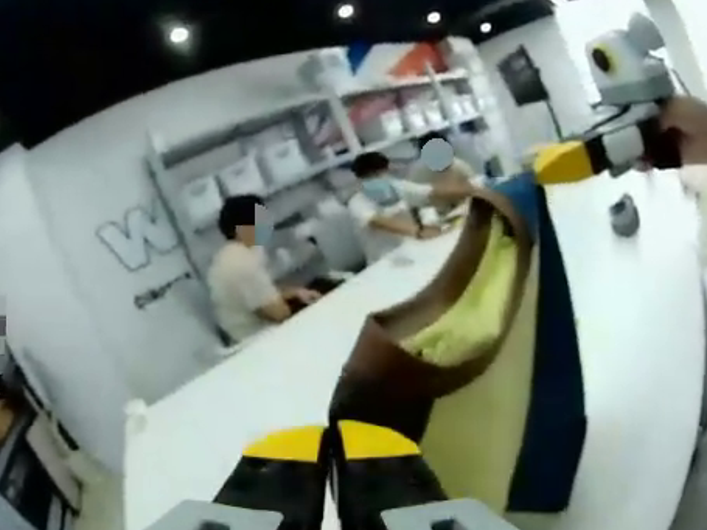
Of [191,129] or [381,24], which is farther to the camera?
[381,24]

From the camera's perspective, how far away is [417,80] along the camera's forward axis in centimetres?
310.0

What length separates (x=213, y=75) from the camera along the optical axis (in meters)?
2.57

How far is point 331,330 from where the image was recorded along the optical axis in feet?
3.15

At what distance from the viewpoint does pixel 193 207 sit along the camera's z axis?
2007mm

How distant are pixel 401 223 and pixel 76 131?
104.92 inches

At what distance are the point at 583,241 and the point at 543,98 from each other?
133.3 centimetres

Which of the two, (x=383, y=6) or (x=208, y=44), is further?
(x=383, y=6)

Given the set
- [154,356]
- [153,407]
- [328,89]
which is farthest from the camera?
[328,89]

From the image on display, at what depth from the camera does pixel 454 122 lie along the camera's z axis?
11.299 ft

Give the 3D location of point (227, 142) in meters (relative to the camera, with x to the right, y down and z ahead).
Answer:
(-1.073, -1.081, 2.593)

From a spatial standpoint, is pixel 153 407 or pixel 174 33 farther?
pixel 174 33

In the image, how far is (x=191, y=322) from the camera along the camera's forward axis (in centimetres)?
247.1

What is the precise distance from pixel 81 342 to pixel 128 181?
1.34 m

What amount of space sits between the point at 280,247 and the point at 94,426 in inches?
85.61

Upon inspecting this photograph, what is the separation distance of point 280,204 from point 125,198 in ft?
4.58

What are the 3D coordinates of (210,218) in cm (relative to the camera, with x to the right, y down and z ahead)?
(-93.2, -31.3, 201.6)

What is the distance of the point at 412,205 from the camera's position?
6.336 ft

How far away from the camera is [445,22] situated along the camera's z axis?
384.0 cm

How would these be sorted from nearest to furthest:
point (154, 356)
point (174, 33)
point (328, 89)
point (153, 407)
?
point (153, 407), point (174, 33), point (154, 356), point (328, 89)

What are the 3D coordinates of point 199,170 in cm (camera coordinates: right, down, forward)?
(-129.0, -82.0, 251.7)

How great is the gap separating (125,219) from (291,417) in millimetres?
2368

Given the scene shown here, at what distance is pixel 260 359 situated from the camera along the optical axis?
0.95 metres
